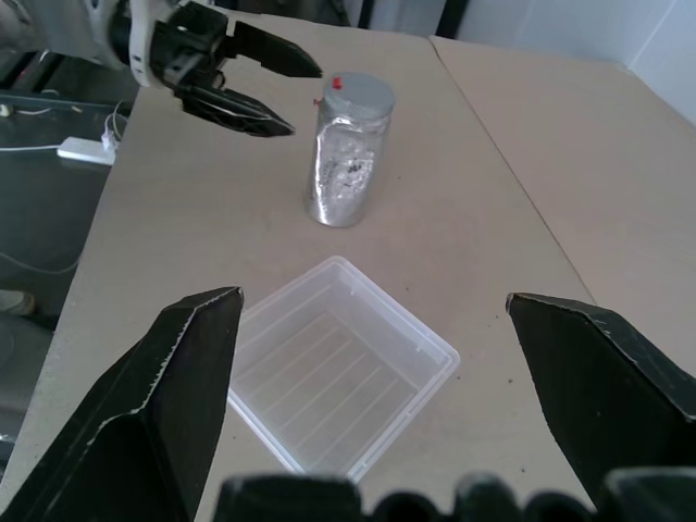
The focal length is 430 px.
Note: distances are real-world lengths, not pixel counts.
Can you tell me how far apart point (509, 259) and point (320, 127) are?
0.208m

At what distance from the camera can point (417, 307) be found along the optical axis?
1.091ft

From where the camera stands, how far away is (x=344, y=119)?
290 mm

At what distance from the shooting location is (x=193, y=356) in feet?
0.236

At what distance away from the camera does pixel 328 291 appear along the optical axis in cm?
29.6

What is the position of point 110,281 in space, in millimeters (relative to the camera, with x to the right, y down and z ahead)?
(-159, 14, 292)

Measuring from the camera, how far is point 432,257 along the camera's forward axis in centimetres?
36.9

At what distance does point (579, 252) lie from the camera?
411 millimetres

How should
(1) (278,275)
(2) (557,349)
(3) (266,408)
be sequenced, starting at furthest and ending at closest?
(1) (278,275)
(3) (266,408)
(2) (557,349)

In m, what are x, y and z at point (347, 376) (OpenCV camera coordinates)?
(0.004, 0.077, 0.284)

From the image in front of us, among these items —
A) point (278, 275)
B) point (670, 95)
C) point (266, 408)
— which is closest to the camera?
point (266, 408)

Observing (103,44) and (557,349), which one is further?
(103,44)

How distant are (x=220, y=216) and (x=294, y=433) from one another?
18.4cm

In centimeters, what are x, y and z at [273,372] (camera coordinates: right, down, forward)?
(-4.4, 7.2, 27.3)

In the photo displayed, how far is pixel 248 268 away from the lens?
1.064 ft

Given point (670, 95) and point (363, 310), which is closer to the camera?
point (363, 310)

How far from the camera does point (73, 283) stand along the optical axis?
28.3cm

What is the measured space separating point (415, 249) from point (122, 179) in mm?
253

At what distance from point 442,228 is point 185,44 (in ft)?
0.831

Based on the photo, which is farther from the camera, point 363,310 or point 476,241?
point 476,241

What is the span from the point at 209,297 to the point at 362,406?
0.207 m

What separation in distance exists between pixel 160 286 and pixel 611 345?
0.286 meters

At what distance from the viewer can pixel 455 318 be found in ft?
1.087
